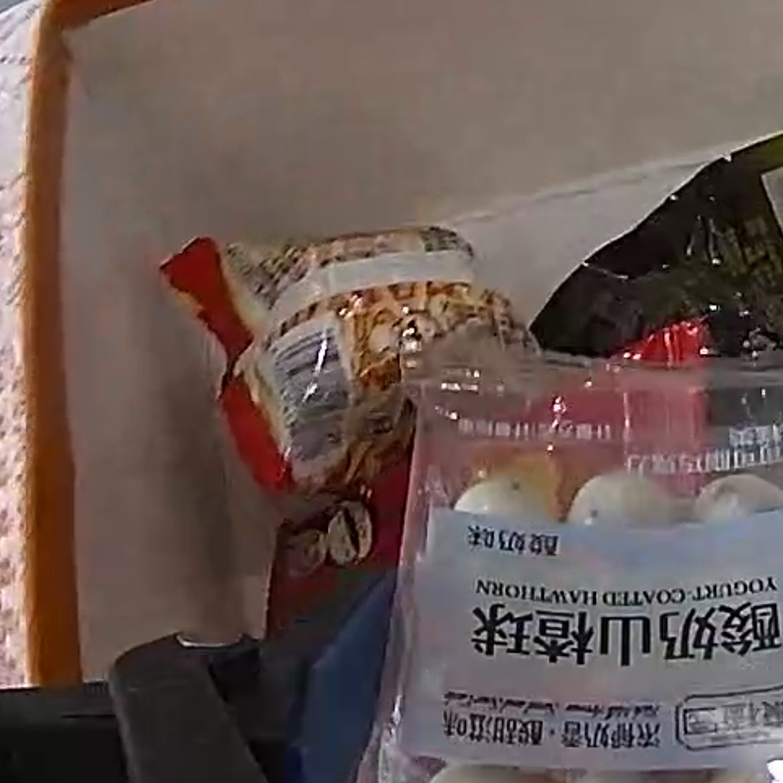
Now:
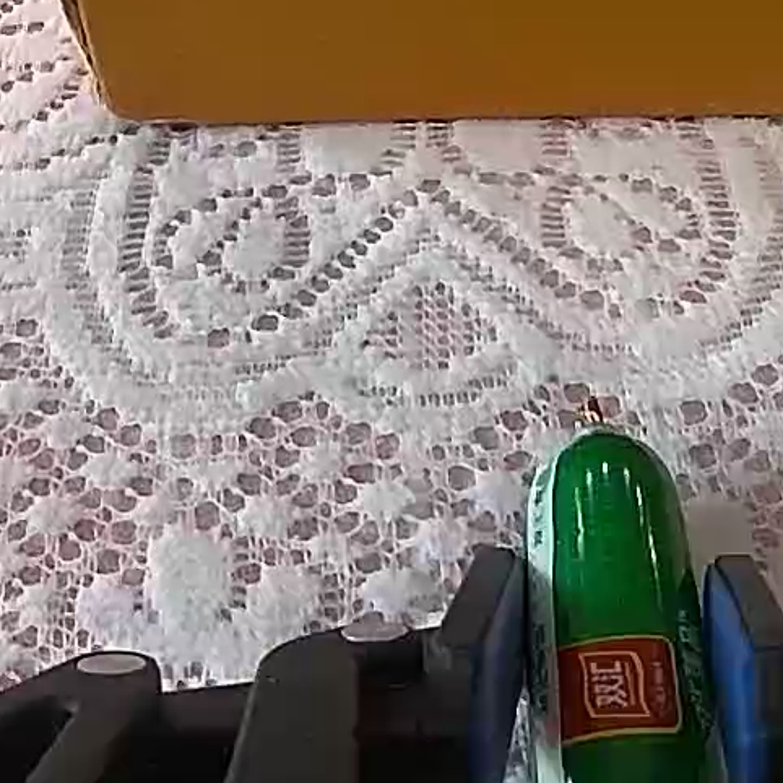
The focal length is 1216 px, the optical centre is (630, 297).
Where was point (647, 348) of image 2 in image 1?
out of view
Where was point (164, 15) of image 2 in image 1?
out of view
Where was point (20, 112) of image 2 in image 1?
out of view
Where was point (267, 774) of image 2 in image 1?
on the gripper
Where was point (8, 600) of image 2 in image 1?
out of view
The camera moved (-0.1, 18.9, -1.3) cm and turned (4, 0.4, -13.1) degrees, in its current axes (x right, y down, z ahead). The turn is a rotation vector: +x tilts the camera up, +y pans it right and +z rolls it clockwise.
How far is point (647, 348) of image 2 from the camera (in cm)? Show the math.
Match in image 1: out of view, so can't triangulate
Depth by eye ~ 19.7 cm
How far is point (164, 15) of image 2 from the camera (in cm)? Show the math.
Match in image 1: out of view, so can't triangulate
Depth by eye ~ 19.5 cm
